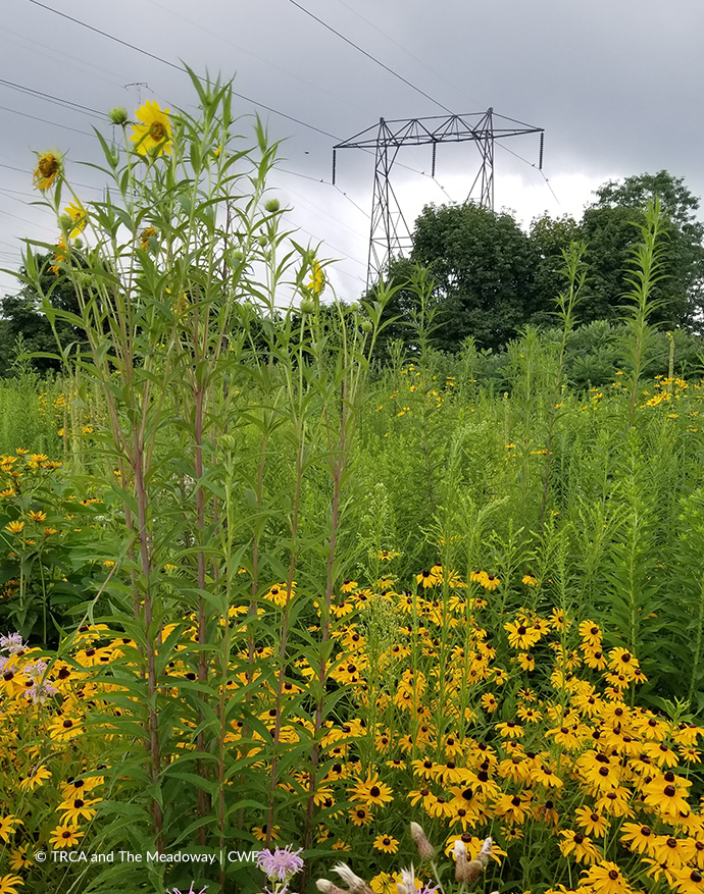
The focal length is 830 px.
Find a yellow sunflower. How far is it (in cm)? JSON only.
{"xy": [152, 129], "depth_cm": 125.2}
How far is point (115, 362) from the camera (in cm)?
123.3
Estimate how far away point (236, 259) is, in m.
1.28
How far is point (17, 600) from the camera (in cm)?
157.5
